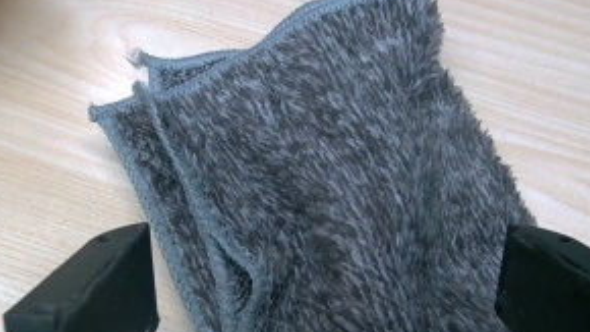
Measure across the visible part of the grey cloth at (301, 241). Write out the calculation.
Real size ≈ 12.4 cm
Endpoints: (177, 288), (505, 166)
Size in pixels = √((505 - 177)² + (288 - 166)²) = 350 px
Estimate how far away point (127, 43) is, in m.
0.191
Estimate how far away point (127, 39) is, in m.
0.192
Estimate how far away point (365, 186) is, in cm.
13.2
